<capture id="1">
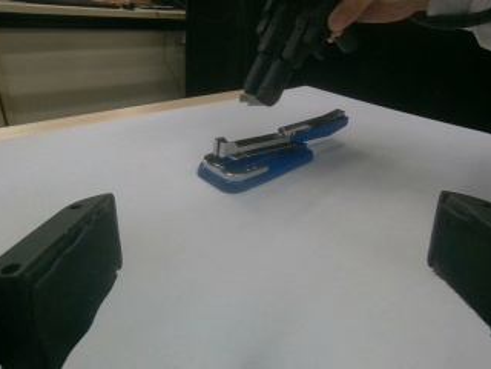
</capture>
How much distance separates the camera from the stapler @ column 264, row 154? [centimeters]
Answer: 33
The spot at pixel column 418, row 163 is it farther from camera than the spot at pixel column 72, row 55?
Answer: No.
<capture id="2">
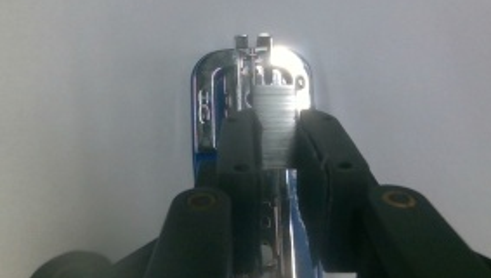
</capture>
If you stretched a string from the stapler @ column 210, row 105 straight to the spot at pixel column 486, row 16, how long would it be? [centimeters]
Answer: 15
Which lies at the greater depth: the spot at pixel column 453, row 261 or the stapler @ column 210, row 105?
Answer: stapler @ column 210, row 105
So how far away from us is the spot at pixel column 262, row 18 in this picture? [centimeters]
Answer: 19
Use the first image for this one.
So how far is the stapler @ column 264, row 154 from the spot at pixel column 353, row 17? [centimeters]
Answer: 15
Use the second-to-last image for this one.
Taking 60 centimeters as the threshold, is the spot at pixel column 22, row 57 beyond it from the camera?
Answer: Yes.
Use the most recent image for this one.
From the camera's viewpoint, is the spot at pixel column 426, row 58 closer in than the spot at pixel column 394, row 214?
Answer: No.
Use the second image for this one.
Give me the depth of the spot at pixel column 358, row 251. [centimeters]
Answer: 8
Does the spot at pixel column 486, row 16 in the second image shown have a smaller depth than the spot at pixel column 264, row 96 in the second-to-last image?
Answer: Yes.
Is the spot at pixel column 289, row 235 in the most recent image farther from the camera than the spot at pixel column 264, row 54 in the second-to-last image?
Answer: No.
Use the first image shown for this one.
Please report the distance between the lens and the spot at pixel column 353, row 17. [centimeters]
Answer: 31
